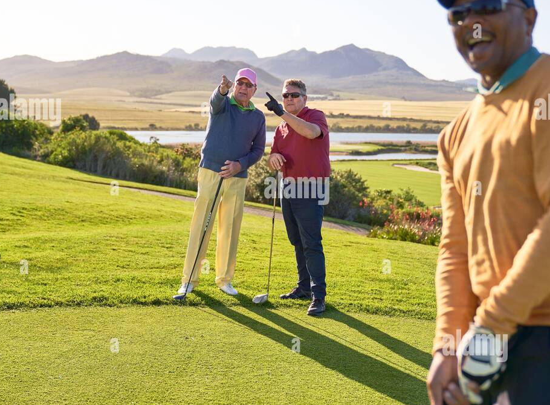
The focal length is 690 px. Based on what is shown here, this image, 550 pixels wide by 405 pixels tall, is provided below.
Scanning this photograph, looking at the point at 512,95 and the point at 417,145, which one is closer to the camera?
the point at 512,95

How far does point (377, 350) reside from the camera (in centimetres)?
538

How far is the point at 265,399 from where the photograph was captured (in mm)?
4163

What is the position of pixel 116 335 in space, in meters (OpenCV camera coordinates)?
(-1.27, 1.06, 5.53)

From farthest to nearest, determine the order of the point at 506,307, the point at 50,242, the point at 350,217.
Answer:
1. the point at 350,217
2. the point at 50,242
3. the point at 506,307

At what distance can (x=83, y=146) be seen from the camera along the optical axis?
27.0m

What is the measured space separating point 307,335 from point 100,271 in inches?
129

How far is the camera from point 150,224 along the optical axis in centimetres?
1300

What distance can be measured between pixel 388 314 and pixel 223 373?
97.6 inches

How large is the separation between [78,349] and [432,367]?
3.61m

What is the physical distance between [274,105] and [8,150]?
1017 inches

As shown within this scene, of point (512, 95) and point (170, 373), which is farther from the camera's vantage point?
point (170, 373)

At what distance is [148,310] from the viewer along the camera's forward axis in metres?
6.35

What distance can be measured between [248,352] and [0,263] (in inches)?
169

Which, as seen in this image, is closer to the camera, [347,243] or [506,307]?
[506,307]

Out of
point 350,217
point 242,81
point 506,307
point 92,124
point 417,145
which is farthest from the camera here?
point 417,145

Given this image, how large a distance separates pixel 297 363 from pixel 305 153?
7.94 ft

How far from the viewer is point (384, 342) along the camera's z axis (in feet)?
18.5

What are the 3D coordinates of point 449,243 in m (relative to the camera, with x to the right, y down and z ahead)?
(0.58, 0.14, 2.25)

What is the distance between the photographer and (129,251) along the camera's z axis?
9.36m

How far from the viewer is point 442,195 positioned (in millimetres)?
2277

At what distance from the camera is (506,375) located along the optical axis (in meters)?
1.97

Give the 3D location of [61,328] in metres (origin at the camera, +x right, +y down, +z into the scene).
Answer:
(-1.75, 1.03, 5.67)
